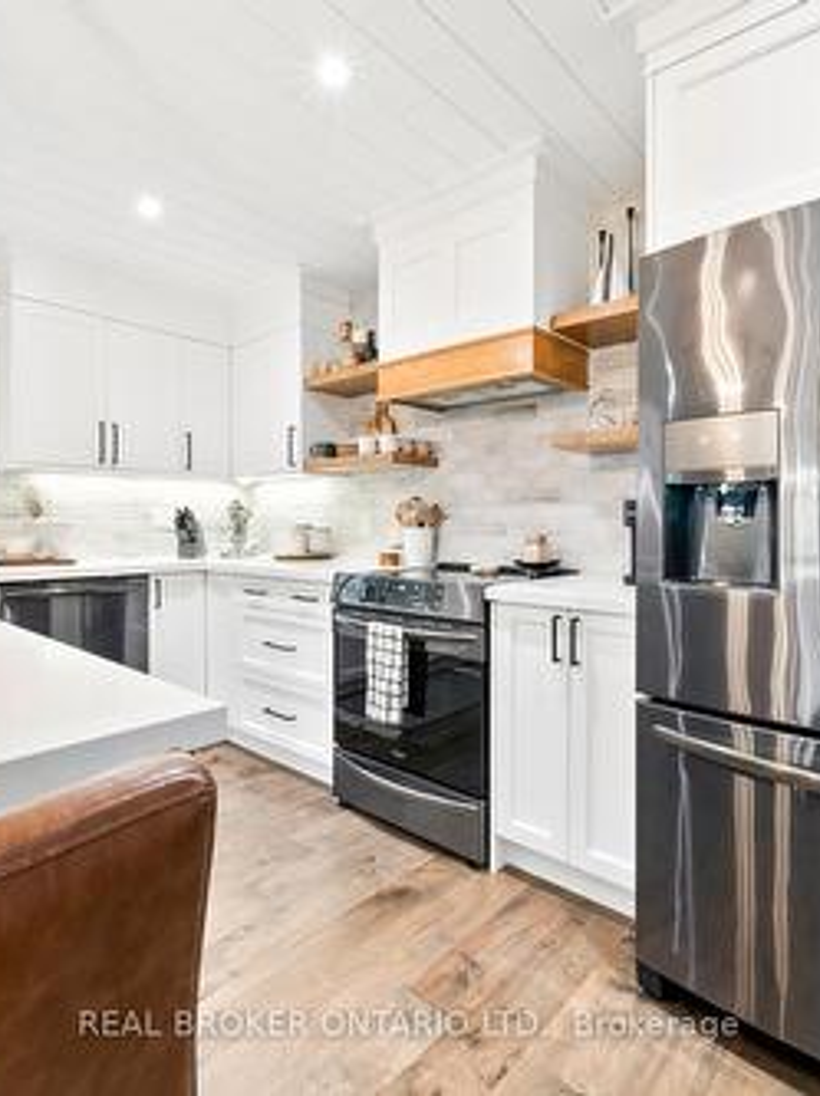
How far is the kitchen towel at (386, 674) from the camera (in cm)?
253.7
